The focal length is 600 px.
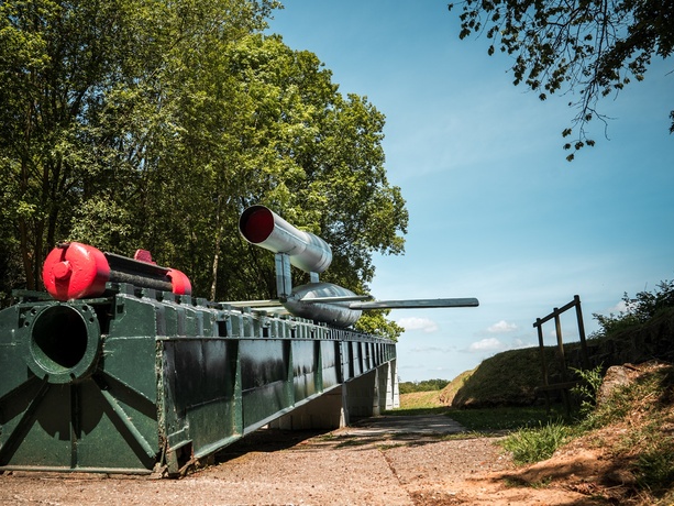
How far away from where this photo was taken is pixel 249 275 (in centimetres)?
3488

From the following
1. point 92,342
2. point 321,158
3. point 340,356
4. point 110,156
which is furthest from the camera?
point 321,158

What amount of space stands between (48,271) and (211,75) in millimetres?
21379

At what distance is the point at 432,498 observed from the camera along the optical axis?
6.13 metres

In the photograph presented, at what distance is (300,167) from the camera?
26817mm

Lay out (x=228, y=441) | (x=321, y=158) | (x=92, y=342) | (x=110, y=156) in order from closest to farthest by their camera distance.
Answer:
(x=92, y=342), (x=228, y=441), (x=110, y=156), (x=321, y=158)

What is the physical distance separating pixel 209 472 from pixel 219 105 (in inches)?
797

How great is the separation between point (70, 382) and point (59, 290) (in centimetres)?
111

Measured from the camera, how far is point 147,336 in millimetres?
6668

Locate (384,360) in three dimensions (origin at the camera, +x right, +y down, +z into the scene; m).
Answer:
(2.03, 4.62, 26.12)

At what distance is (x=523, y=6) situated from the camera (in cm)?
1176

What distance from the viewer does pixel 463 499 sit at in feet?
19.7

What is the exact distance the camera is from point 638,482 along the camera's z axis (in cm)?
569

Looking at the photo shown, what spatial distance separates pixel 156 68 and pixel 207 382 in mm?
19498

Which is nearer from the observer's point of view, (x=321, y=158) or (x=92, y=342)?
(x=92, y=342)

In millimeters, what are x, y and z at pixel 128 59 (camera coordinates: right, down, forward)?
(-8060, -7442, 23160)

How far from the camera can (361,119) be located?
3192 centimetres

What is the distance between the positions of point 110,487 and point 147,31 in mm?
21362

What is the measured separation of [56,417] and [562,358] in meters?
9.73

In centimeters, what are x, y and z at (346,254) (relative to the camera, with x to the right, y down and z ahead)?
(51, 9, 3192)

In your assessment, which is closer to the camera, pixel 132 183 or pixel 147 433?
pixel 147 433

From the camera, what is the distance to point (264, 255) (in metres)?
30.2
